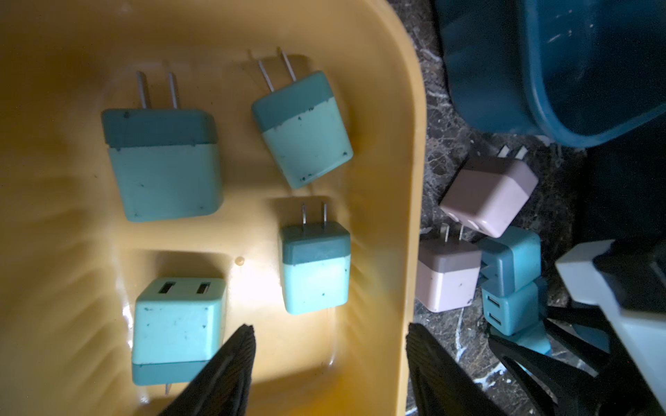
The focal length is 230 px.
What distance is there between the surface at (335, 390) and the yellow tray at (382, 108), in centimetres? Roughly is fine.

18 cm

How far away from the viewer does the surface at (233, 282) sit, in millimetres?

149 mm

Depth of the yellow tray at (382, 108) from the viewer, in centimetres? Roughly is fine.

11 cm

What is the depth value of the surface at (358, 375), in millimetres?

159 mm

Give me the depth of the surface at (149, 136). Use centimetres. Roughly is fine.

10 cm

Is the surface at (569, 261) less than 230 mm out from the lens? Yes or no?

yes

